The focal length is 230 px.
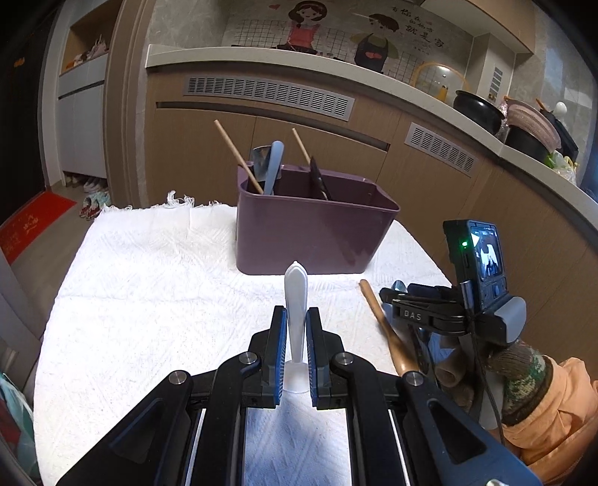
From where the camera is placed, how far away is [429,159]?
0.637 m

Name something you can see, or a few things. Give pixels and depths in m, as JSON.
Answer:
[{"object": "wooden handle", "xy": [387, 330], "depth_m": 0.242}, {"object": "purple bin", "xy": [314, 232], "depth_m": 0.244}]

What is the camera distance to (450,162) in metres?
0.620

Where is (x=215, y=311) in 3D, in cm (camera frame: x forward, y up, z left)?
(21.7, -5.8, 8.4)

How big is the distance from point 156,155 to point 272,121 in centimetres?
53.1

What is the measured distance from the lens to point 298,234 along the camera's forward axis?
0.242 metres

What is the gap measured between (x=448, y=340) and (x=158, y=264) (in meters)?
0.323

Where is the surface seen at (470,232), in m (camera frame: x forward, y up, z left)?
(0.153, 0.018, -0.145)

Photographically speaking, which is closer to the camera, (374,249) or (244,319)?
(244,319)

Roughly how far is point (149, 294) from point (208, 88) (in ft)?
2.444

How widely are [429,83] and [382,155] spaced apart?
2.507ft

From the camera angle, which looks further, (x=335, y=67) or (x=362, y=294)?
(x=335, y=67)

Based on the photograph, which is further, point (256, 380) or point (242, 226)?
point (242, 226)

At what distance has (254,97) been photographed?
24.06 inches

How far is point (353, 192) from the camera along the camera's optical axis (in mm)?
309

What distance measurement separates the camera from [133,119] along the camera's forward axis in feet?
2.008

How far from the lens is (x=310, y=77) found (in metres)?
0.550

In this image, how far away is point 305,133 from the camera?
0.669 meters
